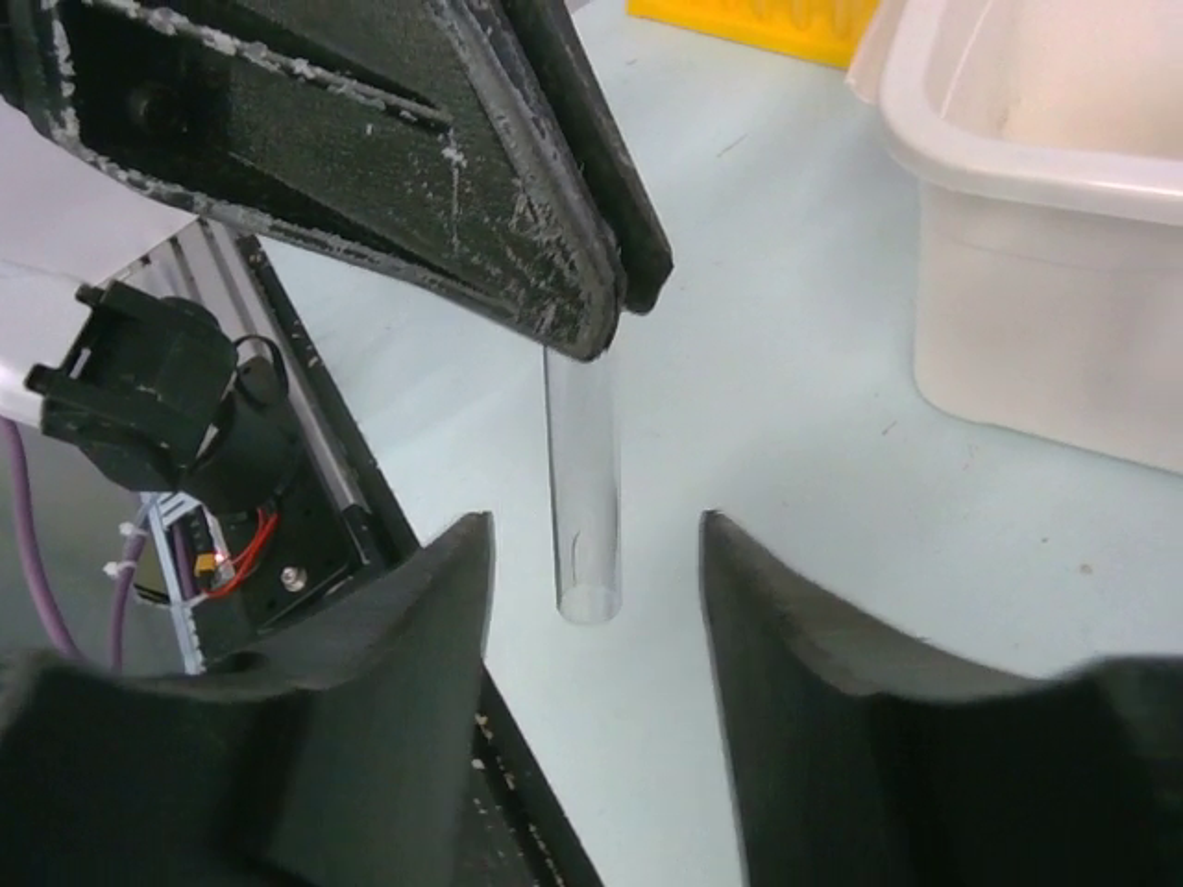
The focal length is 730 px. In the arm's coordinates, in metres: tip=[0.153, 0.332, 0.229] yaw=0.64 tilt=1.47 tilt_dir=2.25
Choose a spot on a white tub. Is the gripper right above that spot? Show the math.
White tub: at (1032, 111)
Where the gripper would land: (741, 732)
Gap right in the picture ≈ 0.197 m
Gap up in the picture ≈ 0.302 m
Picture right, in the arm's axes = (cos(yaw), sin(yaw)) = (cos(0.64), sin(0.64)) = (0.802, 0.597)
Picture up, in the arm's axes = (-sin(yaw), cos(yaw)) = (-0.597, 0.802)
Move = gap right × picture right + gap up × picture up = 0.197 × (0.802, 0.597) + 0.302 × (-0.597, 0.802) = (-0.022, 0.360) m
Target = tip + move = (0.153, 0.332) + (-0.022, 0.360) = (0.131, 0.692) m
Length of the move = √((-0.022)² + 0.360²) = 0.361 m
Lined up (within 0.02 m)? 0.361 ≥ 0.02, so no
